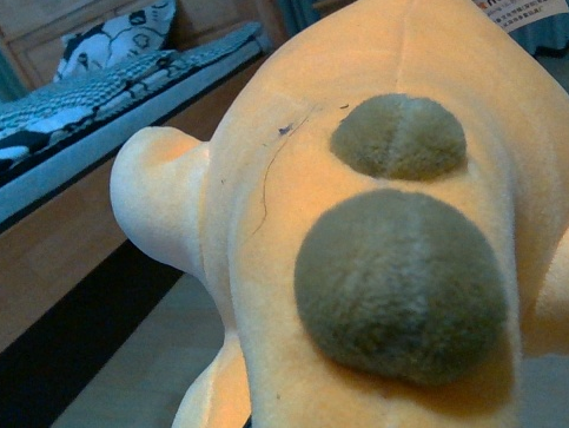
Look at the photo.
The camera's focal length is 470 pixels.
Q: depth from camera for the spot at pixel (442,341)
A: 5.3 centimeters
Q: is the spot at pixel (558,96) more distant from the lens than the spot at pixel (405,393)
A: yes
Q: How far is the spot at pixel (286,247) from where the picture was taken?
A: 6.7 centimeters
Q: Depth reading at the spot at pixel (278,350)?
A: 6.3 centimeters
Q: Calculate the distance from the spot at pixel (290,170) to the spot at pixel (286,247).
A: 1.3 centimeters
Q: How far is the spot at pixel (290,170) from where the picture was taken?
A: 7.4 centimeters
